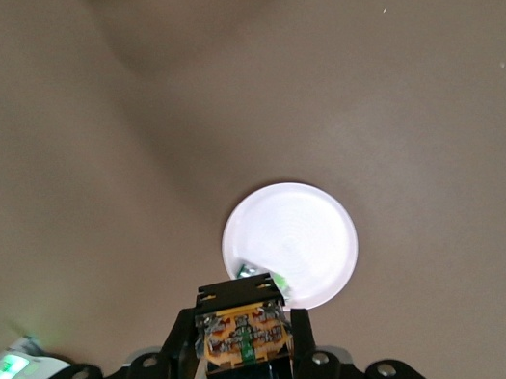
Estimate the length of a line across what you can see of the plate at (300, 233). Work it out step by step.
Physical size: about 18.7 cm
Edge pixels: (233, 211), (351, 274)
Apparent size = sqrt((351 - 233)^2 + (274 - 211)^2) = 134 px
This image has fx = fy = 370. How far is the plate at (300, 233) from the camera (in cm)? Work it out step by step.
Distance from the camera = focal length * physical size / apparent size = 370 * 18.7 / 134 = 51.6 cm
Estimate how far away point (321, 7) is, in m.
0.482
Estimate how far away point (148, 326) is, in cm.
56.6
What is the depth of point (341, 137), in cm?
50.6
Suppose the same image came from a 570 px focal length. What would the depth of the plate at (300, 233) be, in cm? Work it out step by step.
Distance from the camera = focal length * physical size / apparent size = 570 * 18.7 / 134 = 79.5 cm
